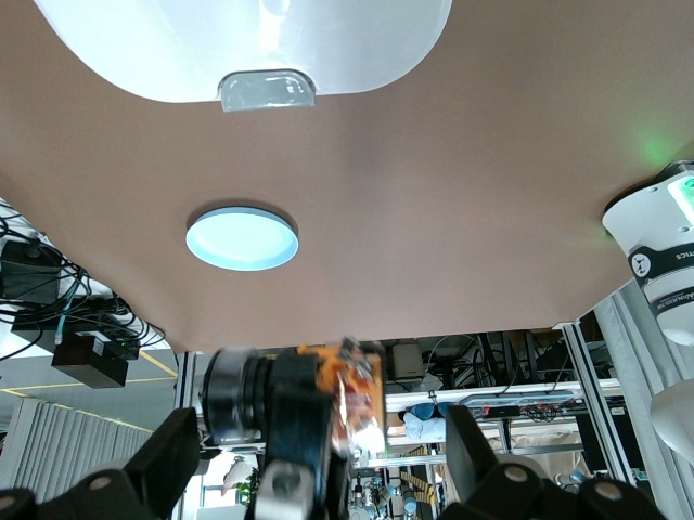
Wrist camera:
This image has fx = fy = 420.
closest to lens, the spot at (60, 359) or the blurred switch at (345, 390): the blurred switch at (345, 390)
